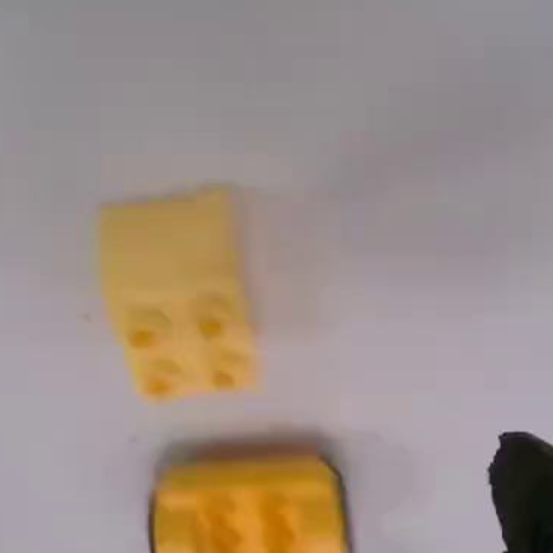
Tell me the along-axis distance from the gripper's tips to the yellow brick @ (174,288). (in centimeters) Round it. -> ~5 centimeters
